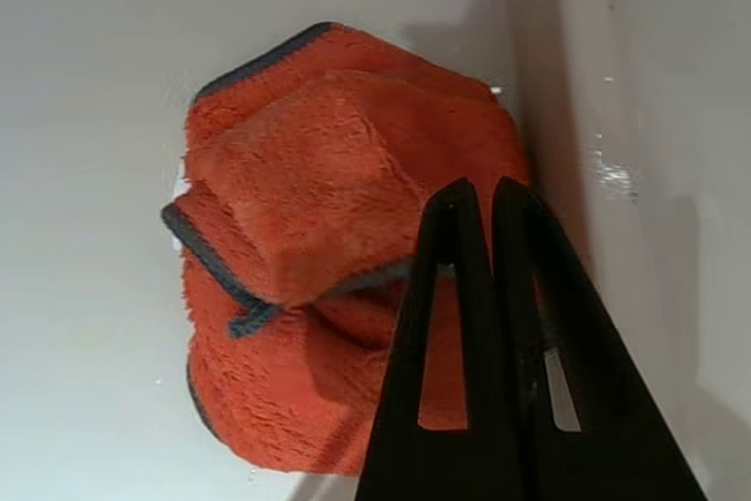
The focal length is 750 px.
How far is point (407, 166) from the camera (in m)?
0.187
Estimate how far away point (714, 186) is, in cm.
28.7
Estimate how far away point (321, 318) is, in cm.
20.9
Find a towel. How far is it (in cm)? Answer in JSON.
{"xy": [338, 127], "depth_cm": 18.9}
